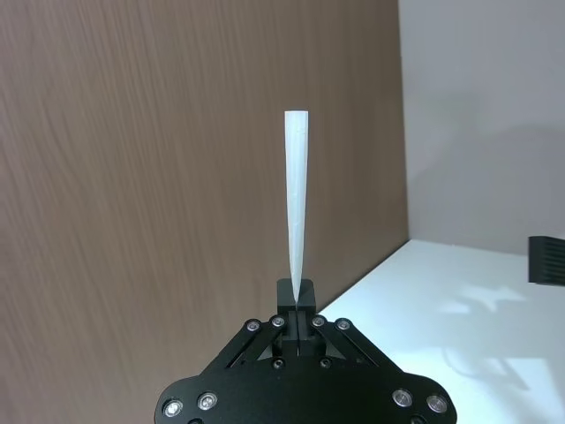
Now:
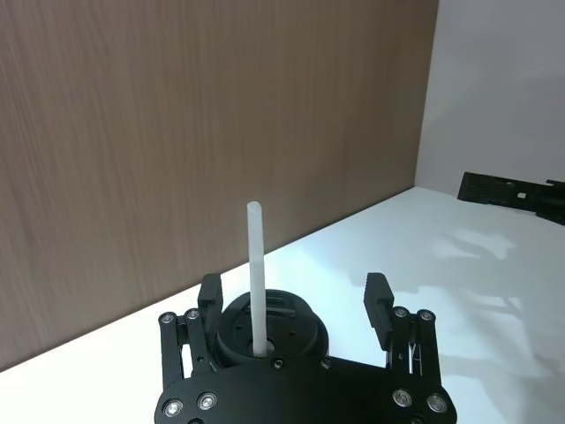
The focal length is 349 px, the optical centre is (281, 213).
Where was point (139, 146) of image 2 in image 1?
[125, 276]
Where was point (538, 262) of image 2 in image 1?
[556, 317]
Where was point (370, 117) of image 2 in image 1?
[355, 187]
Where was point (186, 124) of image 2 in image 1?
[172, 241]
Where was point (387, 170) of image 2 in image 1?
[380, 232]
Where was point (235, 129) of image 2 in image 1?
[223, 233]
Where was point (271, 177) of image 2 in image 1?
[266, 271]
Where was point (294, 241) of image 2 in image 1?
hidden
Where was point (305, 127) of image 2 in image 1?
hidden
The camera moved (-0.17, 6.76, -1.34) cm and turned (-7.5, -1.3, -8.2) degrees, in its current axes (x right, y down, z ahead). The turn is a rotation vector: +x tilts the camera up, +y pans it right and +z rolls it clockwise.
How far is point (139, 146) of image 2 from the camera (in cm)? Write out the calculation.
Match in image 1: (125, 276)
Lens distortion: small
Corrected for the turn = (125, 276) rotated by (7.5, 1.3, 8.2) degrees = (132, 208)
Parallax in y = 208 - 146 = 62 px
Pixels from centre = 208 - 213 = -5 px
Depth = (focal length * move down - pixels from centre * move ahead) / parallax = (349 * 6.76 - (-5) * (-1.34)) / 62 = (2359.24 - 6.7) / 62 = 2352.54 / 62 = 37.9 cm
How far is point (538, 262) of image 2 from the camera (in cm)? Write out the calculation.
Match in image 1: (556, 317)
Lens distortion: small
Corrected for the turn = (556, 317) rotated by (7.5, 1.3, 8.2) degrees = (544, 308)
Parallax in y = 308 - 262 = 46 px
Pixels from centre = 308 - 213 = 95 px
Depth = (focal length * move down - pixels from centre * move ahead) / parallax = (349 * 6.76 - 95 * (-1.34)) / 46 = (2359.24 - (-127.3)) / 46 = 2486.54 / 46 = 54.1 cm
